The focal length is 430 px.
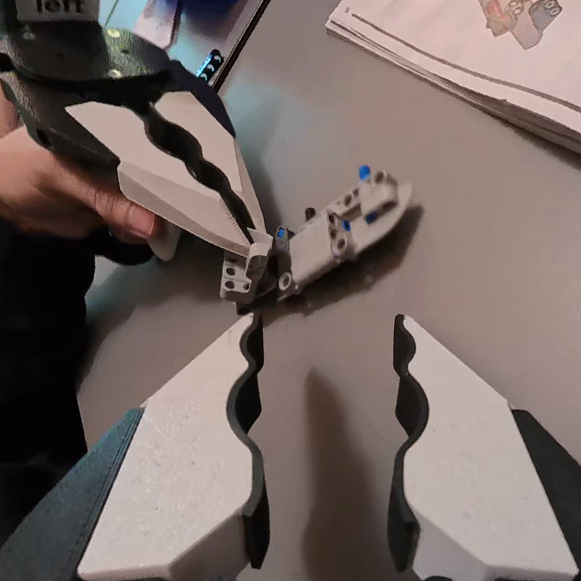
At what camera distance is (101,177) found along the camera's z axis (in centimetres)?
22.1

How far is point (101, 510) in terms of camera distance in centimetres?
6.8

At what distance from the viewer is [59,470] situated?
1.023 feet

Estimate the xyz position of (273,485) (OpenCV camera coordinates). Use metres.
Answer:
(-0.007, 0.082, 0.168)

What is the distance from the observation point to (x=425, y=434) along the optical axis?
0.080 meters

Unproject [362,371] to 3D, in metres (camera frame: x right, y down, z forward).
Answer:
(0.028, 0.032, 0.158)

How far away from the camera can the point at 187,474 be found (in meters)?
0.074

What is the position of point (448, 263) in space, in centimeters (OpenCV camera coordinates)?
(5.7, -0.8, 14.9)

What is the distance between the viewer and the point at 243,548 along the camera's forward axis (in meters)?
0.067

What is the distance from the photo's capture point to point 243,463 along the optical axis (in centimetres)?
7.6

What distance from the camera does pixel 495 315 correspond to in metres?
0.130

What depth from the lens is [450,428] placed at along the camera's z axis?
8.1cm
